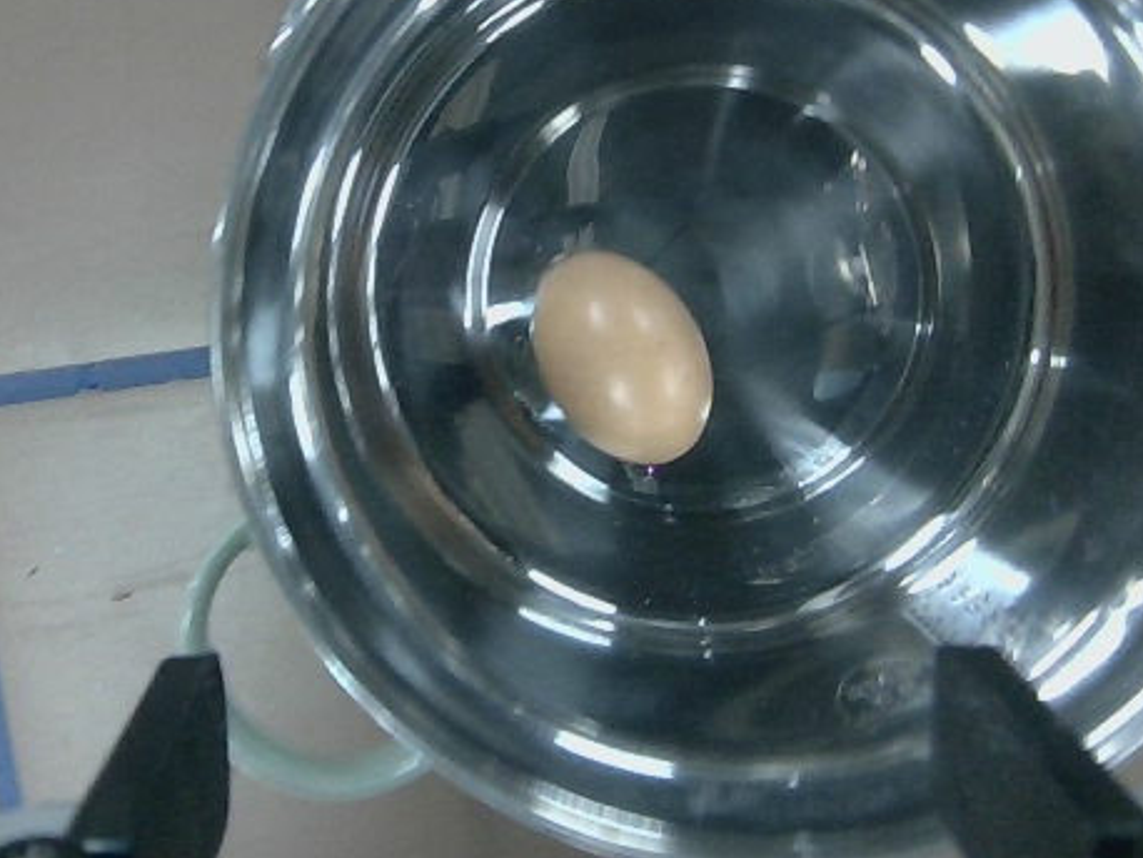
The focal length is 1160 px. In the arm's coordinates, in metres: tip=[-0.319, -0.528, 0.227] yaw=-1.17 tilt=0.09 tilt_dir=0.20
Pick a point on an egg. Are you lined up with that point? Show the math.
Egg: pixel (620, 350)
Spot straight below the gripper: (519, 447)
Gap right in the image ≈ 0.028 m
Gap up in the image ≈ 0.030 m
Image right, in the arm's axes = (cos(yaw), sin(yaw)) = (cos(-1.17), sin(-1.17)) = (0.390, -0.921)
Image up, in the arm's axes = (-sin(yaw), cos(yaw)) = (0.921, 0.390)
Move = gap right × image right + gap up × image up = 0.028 × (0.390, -0.921) + 0.030 × (0.921, 0.390) = (0.039, -0.014) m
Goal = tip + move = (-0.319, -0.528) + (0.039, -0.014) = (-0.280, -0.542) m
Distance to move = √(0.039² + (-0.014)²) = 0.041 m
Lined up (within 0.02 m)? 0.041 ≥ 0.02, so no
